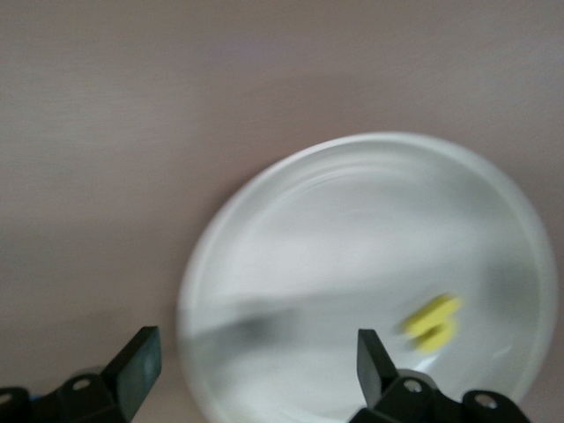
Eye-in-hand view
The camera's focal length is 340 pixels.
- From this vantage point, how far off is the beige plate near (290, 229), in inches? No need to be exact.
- 7 inches from the camera.
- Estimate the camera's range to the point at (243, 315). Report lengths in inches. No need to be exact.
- Roughly 8 inches from the viewpoint.
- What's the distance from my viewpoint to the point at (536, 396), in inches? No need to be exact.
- It's roughly 9 inches from the lens.
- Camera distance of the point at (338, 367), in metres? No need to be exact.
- 0.21 metres, roughly.
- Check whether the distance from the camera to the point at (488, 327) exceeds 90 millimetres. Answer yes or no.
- Yes.
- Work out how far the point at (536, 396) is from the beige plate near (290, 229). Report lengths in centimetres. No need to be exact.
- The distance is about 20 centimetres.
